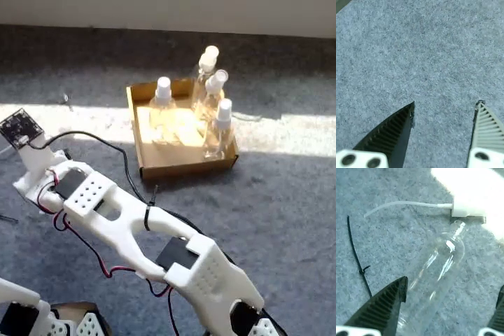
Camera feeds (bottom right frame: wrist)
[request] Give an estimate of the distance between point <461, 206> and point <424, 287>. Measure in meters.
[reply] 0.093 m
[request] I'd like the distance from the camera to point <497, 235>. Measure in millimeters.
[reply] 170 mm
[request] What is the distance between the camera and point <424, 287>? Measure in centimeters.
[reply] 16.4 cm
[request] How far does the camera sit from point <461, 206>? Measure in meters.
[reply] 0.166 m
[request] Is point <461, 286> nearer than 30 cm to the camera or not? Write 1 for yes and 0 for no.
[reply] 1
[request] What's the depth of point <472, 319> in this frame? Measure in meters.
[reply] 0.150 m
